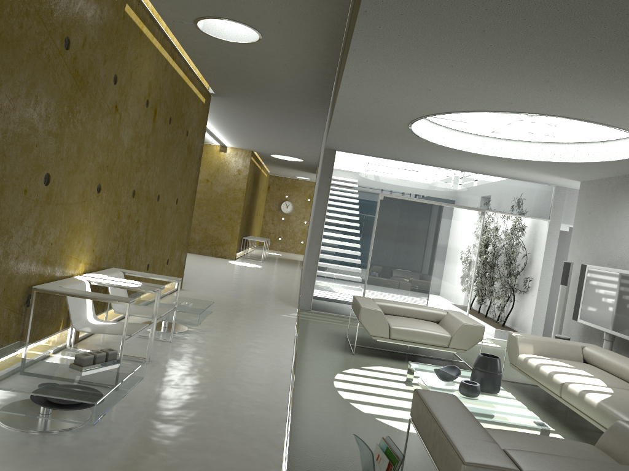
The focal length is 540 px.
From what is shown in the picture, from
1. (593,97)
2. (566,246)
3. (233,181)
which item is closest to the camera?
(593,97)

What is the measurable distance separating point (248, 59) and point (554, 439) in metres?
5.32

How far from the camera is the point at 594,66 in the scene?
3.46 metres

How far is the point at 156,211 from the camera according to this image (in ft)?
22.9

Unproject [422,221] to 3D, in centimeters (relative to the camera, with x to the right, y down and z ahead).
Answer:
(180, -24, 902)

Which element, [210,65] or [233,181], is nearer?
[210,65]

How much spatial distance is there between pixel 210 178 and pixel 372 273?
27.8 ft

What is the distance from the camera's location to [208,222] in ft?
52.9

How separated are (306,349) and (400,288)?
3211 mm

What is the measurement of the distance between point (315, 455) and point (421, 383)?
2102mm

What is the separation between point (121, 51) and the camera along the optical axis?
5.00 meters

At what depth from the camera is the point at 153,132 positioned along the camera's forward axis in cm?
632

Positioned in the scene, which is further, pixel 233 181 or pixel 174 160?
pixel 233 181

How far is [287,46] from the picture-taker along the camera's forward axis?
19.5ft

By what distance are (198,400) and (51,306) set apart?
145cm

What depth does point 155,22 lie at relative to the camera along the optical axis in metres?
5.80

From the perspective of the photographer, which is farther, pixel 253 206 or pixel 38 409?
pixel 253 206

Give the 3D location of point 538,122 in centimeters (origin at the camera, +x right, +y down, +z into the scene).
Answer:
(255, -128, 621)

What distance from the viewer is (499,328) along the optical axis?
968 centimetres

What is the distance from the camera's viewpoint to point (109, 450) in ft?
10.0

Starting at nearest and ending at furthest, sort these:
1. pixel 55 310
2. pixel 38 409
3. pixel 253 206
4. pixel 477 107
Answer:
1. pixel 38 409
2. pixel 55 310
3. pixel 477 107
4. pixel 253 206

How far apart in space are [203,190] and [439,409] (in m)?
14.0

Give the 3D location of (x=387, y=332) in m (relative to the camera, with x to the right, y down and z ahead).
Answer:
(0.84, 1.12, 6.32)
